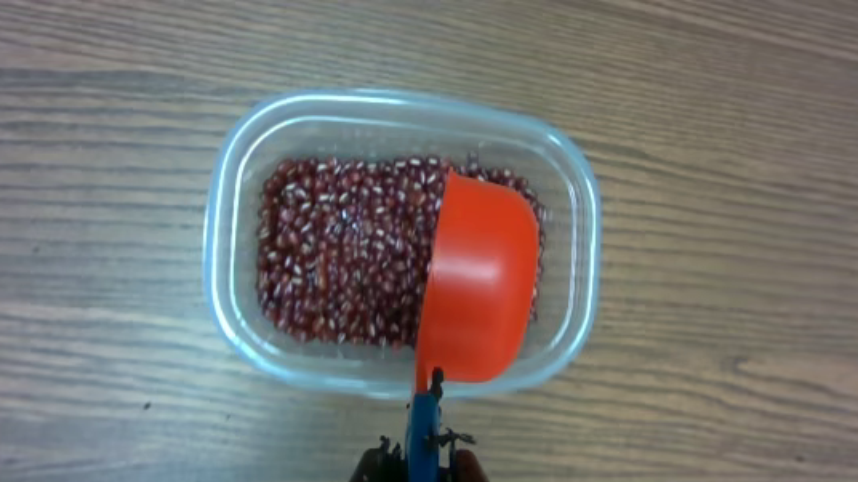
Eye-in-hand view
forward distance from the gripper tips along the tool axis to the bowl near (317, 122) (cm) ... 14.5
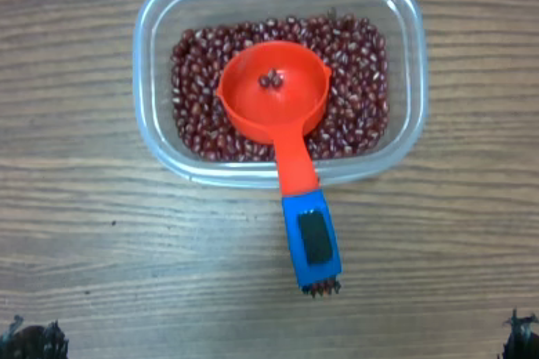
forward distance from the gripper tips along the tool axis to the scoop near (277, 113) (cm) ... 19.2
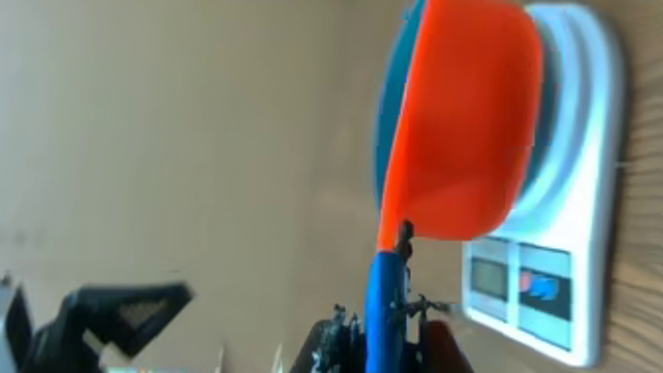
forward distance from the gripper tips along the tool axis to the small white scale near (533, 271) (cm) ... 25.3
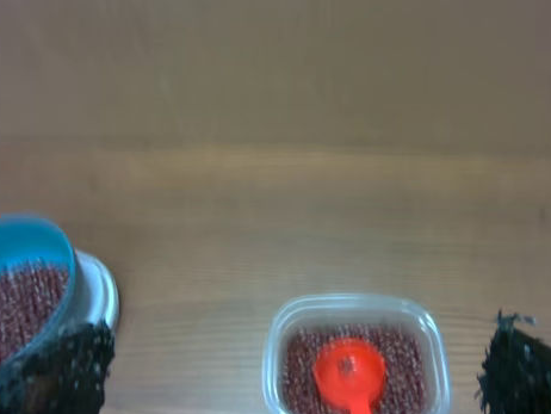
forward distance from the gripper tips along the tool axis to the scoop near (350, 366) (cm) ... 19.5
